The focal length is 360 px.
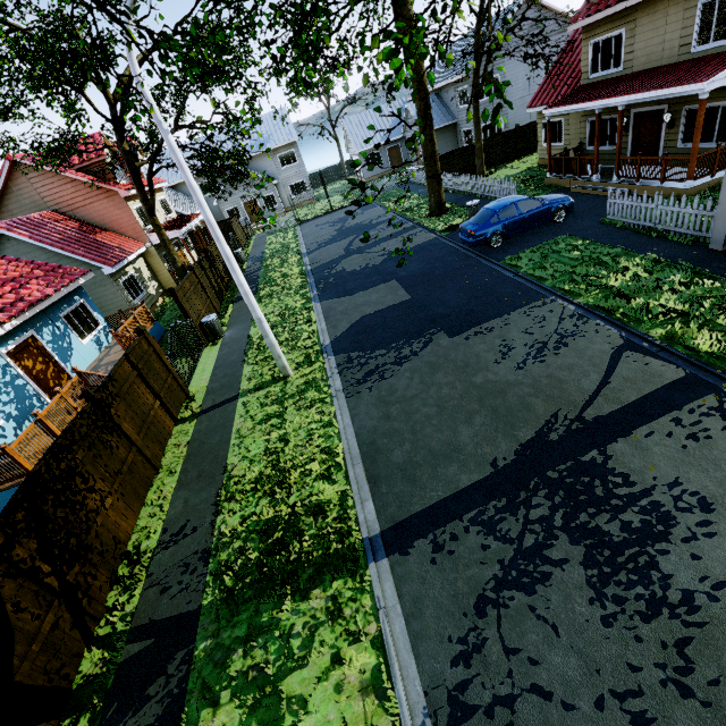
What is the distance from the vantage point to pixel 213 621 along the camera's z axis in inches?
220

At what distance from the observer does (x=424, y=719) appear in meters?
4.12

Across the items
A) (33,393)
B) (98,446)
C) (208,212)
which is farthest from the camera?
(33,393)

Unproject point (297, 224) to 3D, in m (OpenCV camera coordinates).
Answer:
(-6.04, -12.86, 33.59)

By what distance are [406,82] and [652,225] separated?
37.5 ft

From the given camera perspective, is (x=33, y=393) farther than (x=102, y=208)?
No

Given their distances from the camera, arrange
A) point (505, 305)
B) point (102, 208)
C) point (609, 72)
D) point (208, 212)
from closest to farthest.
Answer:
point (208, 212) < point (505, 305) < point (609, 72) < point (102, 208)

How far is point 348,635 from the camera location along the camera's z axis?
16.4 ft

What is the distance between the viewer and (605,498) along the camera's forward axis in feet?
18.0

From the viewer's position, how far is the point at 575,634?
432cm

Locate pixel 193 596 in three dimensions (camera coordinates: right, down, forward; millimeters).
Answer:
(-2823, 3881, 6043)

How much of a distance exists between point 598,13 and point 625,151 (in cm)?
551

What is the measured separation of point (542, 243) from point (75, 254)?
2125cm

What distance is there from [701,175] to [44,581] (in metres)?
20.5

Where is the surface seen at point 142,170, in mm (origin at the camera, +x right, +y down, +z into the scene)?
(-15566, -13565, 25609)

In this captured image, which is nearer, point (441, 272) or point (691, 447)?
point (691, 447)

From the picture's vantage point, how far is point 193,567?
649 cm

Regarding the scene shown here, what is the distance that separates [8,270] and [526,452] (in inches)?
740

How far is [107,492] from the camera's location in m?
7.25

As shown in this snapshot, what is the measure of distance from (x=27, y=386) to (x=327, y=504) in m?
11.4

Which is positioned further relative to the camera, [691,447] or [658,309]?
[658,309]

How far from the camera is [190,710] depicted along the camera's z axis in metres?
4.74

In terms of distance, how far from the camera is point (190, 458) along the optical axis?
30.0ft
